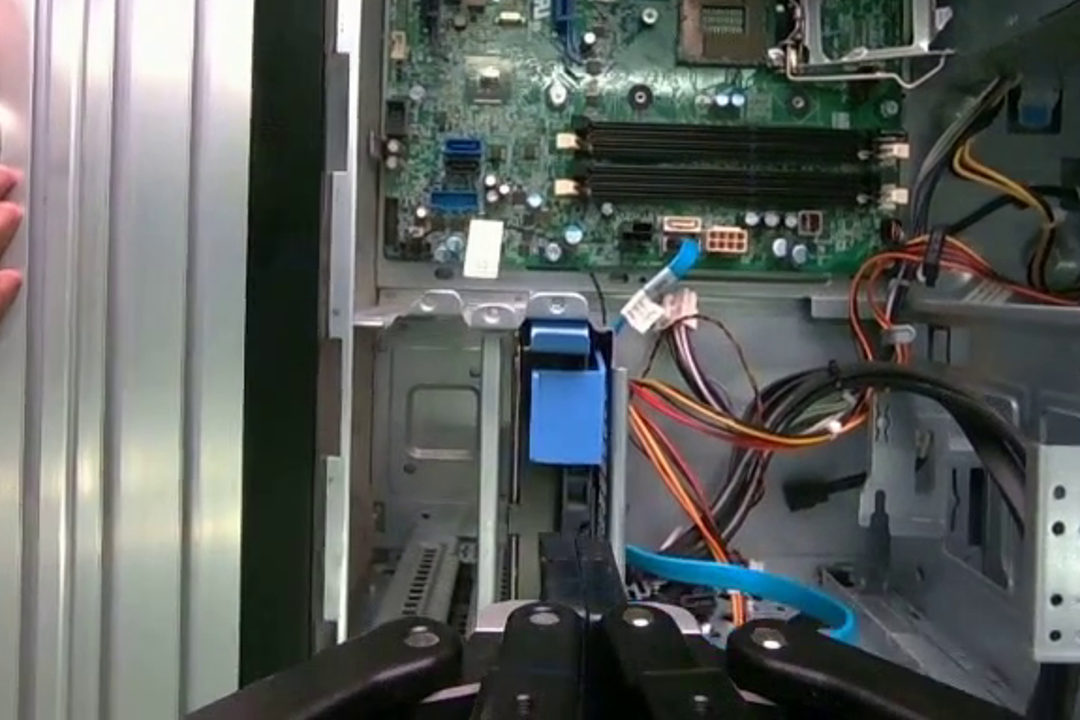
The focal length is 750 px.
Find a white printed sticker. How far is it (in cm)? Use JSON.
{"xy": [485, 235], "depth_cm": 29.2}
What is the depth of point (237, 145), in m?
0.370
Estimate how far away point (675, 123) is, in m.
0.347
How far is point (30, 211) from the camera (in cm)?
36.8
